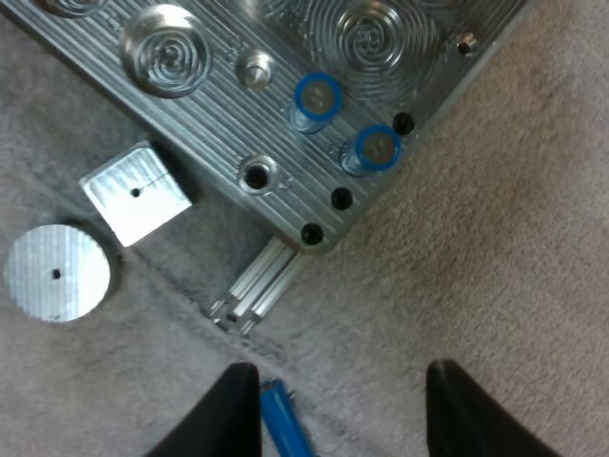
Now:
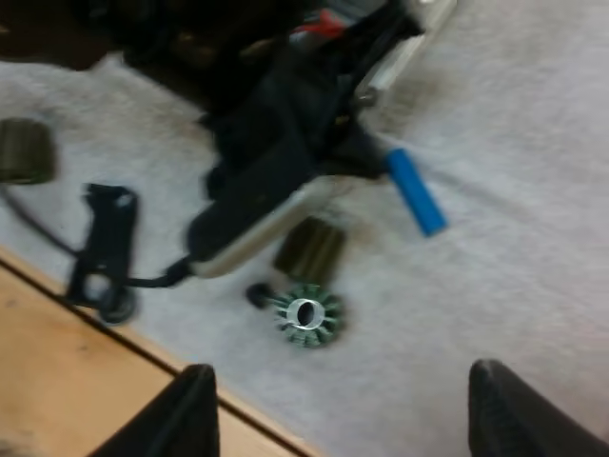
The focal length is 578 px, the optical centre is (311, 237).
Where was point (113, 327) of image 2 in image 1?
out of view
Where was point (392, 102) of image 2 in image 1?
[278, 310]
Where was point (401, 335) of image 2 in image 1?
out of view
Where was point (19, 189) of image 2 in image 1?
out of view
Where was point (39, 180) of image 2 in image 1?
out of view
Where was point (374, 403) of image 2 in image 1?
out of view
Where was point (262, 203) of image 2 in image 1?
out of view
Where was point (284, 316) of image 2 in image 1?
out of view
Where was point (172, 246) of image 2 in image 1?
out of view
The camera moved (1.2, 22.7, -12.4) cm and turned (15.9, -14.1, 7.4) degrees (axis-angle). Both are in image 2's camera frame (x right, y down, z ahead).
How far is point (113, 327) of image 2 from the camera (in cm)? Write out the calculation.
In image 1: out of view, so can't triangulate
Depth by eye ≈ 41.9 cm
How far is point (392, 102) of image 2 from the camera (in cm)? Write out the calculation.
In image 1: (278, 310)
Lens distortion: small
Corrected for the turn = (278, 310) rotated by (-15.9, 14.1, -7.4) degrees = (447, 481)
Shift in y = 481 - 102 = 379 px
Pixels from centre = 481 - 237 = 244 px
Depth = (focal length * move down - pixels from centre * move ahead) / shift = (578 * 22.7 - 244 * (-12.4)) / 379 = (13120.6 - (-3025.6)) / 379 = 16146.2 / 379 = 42.6 cm
